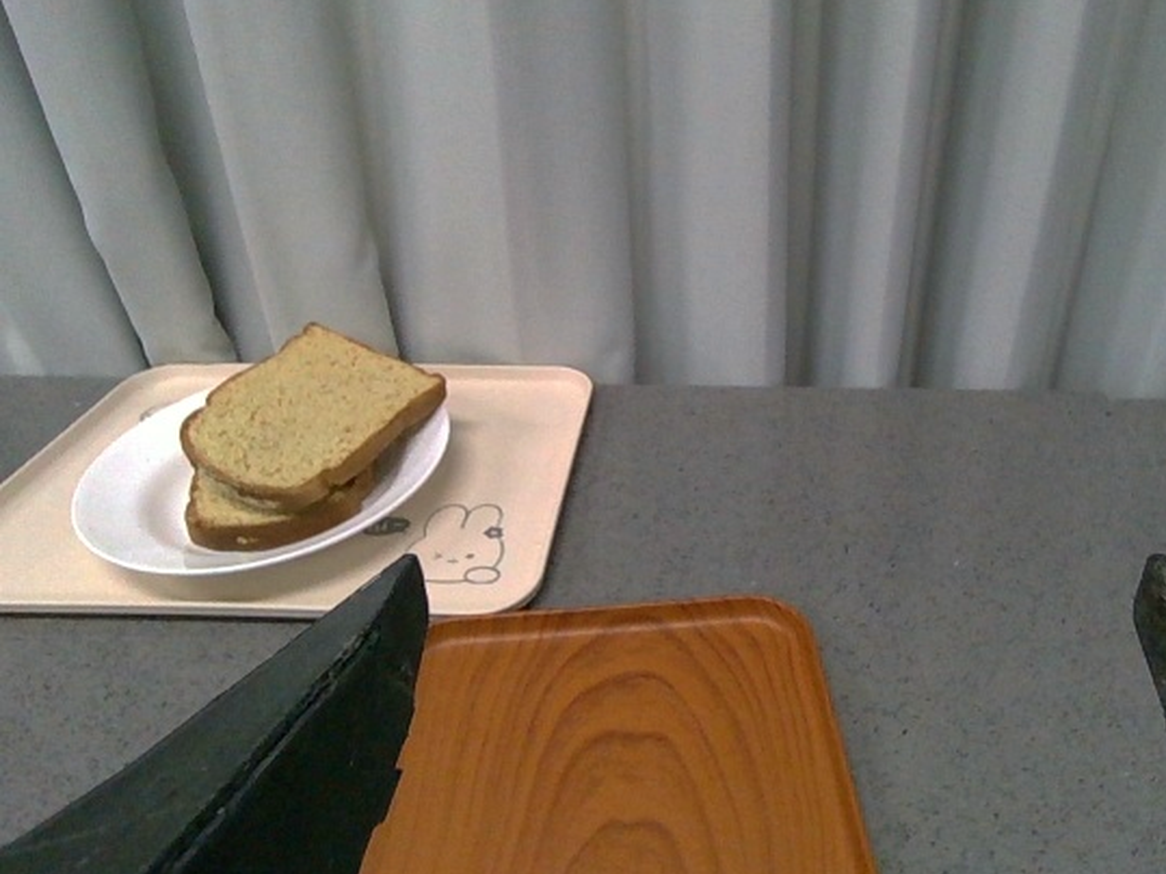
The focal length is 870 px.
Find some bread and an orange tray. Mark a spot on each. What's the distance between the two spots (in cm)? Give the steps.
Bread: pixel (295, 425), depth ~ 52.0 cm
Orange tray: pixel (652, 745), depth ~ 40.7 cm
Difference in the image plane ~ 26.6 cm
Depth difference = 52.0 - 40.7 = 11.3 cm
Distance = sqrt(difference in the image plane**2 + depth difference**2) = sqrt(26.6**2 + 11.3**2) = 28.9 cm
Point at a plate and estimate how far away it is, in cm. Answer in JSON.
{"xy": [133, 492], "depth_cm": 57.2}
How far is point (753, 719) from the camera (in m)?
0.42
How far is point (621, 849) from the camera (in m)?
0.36
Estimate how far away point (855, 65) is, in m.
0.60
